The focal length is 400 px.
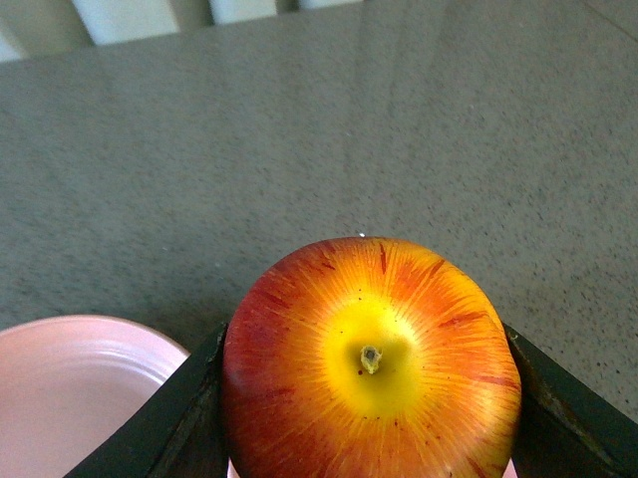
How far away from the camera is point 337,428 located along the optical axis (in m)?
0.069

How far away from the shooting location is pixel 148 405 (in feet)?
0.225

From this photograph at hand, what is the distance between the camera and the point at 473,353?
0.076 m

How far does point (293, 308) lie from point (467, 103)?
351mm

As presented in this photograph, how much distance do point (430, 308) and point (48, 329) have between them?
0.713ft

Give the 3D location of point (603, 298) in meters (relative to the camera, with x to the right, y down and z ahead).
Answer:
(0.187, 0.035, 0.259)

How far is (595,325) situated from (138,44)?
0.476m

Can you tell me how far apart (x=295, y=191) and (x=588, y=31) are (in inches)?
15.59

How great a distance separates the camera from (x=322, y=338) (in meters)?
0.077

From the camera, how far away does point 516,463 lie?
8.4 cm

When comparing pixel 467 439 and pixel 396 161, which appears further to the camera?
pixel 396 161

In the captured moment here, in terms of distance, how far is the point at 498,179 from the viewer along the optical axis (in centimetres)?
31.4

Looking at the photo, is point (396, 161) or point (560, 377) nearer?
point (560, 377)

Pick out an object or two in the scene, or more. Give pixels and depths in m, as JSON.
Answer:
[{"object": "apple", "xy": [371, 358], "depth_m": 0.076}]

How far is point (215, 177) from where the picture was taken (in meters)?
0.311

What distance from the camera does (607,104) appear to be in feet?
1.207

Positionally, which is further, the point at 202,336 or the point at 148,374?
the point at 202,336

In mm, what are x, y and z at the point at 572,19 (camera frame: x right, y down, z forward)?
(291, -259, 452)
